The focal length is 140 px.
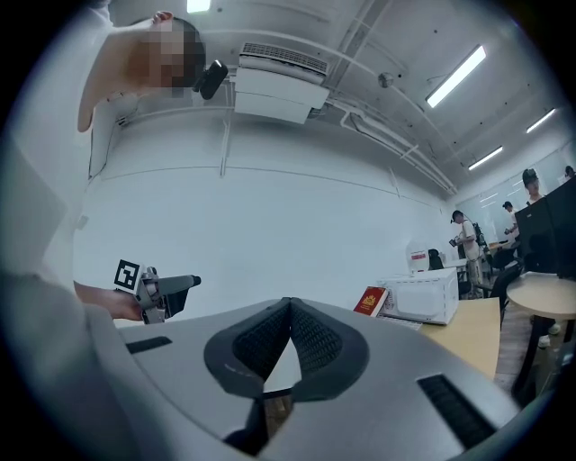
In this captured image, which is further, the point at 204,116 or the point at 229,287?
the point at 204,116

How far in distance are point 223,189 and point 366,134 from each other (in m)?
1.979

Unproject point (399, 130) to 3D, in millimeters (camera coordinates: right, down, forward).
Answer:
(1800, -1674, 1578)

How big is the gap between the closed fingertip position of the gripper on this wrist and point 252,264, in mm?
992

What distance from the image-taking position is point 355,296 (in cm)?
120.4

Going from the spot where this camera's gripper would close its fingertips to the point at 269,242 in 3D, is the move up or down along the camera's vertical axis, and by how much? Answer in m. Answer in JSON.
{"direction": "down", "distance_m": 0.046}

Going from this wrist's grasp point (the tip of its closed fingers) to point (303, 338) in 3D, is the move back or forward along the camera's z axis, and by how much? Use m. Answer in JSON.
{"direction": "back", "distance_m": 0.023}

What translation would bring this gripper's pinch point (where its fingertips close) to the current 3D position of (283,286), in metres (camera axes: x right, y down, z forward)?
(-0.047, 0.399, 0.942)

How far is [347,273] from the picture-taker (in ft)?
4.095

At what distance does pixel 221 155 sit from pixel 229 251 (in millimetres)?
976

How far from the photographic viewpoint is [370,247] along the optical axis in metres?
1.426

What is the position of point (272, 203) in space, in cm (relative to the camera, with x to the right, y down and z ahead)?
(-16.9, -24.7, 122.4)

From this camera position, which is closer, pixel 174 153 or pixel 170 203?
pixel 170 203

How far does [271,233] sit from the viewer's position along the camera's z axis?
1.145 meters

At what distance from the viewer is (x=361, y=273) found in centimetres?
129.6

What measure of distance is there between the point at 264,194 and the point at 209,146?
854 millimetres

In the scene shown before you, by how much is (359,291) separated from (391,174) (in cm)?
221.8

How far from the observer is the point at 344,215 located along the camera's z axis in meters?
1.433

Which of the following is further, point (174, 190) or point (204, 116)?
point (204, 116)

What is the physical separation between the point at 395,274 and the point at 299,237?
54.52 inches

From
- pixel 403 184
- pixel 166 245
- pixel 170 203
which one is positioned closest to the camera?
pixel 166 245

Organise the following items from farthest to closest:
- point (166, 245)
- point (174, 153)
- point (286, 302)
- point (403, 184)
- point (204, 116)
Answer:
point (403, 184), point (204, 116), point (174, 153), point (166, 245), point (286, 302)

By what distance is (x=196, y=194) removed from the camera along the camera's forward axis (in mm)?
1044

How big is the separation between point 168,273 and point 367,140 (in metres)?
3.560

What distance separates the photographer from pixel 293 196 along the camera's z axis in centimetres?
131.3

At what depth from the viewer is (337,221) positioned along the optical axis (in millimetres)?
1385

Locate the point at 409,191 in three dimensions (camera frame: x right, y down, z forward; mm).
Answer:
(2390, -799, 2174)
